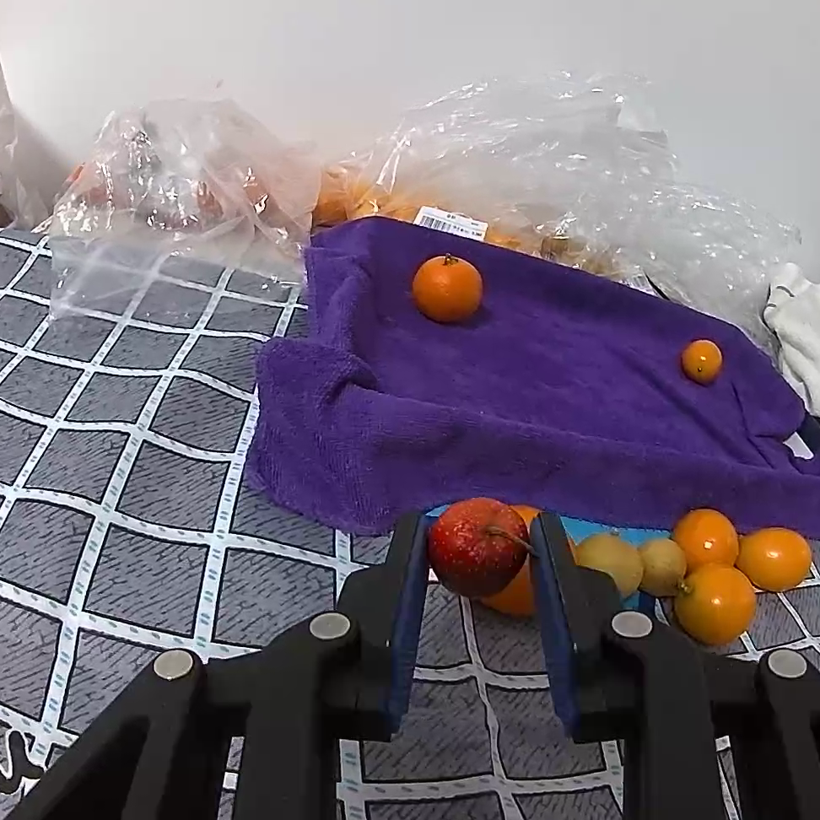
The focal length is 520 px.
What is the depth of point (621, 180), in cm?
46.5
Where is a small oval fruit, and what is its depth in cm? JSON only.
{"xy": [774, 557], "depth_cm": 20.6}
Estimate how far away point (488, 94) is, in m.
0.397
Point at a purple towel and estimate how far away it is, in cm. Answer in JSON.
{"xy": [558, 401], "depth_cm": 28.4}
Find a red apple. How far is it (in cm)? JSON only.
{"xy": [478, 538], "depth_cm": 11.1}
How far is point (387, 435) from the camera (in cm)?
17.2
